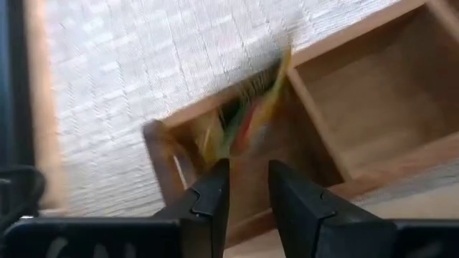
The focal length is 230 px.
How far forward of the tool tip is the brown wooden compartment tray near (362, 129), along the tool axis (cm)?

5.0

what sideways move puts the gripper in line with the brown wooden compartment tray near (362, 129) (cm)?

7.8 to the right

